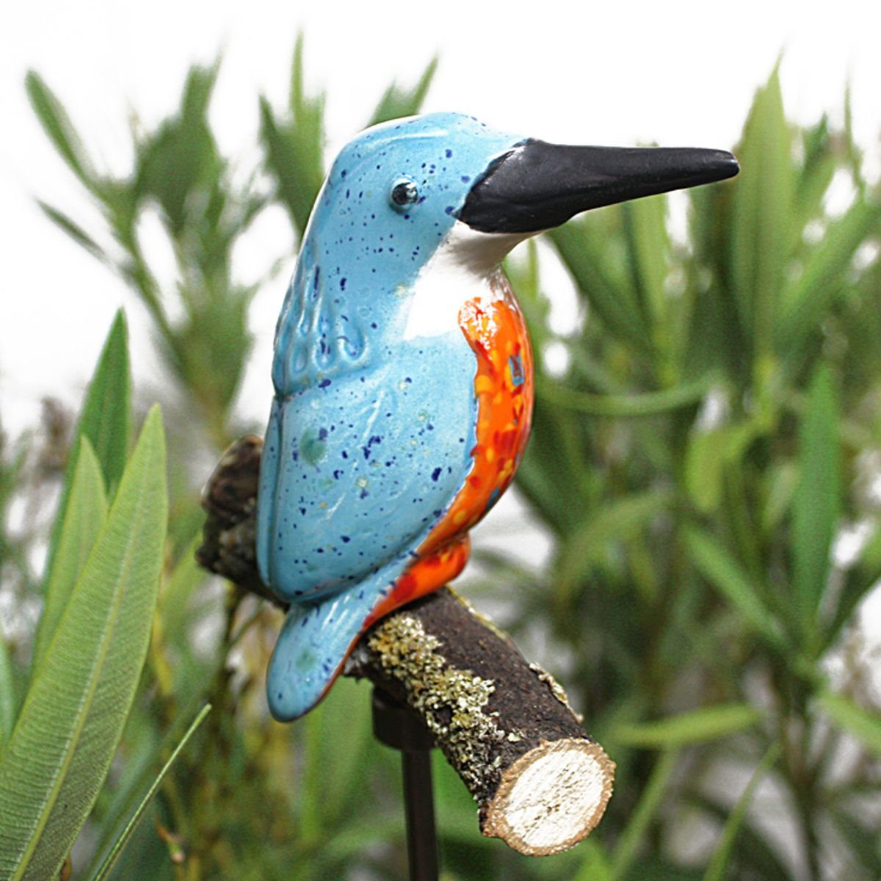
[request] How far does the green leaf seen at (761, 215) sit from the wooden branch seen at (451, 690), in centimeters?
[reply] 23.0 centimetres
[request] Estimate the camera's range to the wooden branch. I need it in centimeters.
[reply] 34.2 centimetres
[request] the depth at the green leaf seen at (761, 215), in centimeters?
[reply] 50.0 centimetres
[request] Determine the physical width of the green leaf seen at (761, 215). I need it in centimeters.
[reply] 1.9 centimetres
